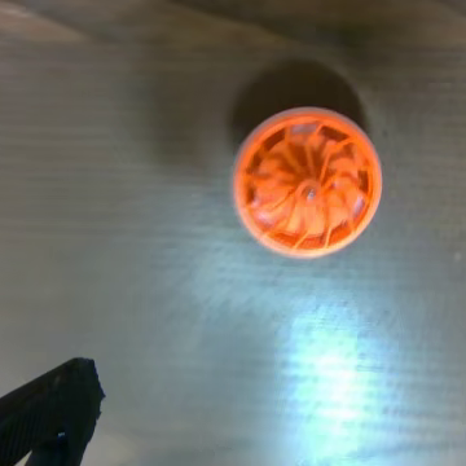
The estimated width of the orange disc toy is 2.0 in.
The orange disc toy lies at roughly 5.5 in from the camera.
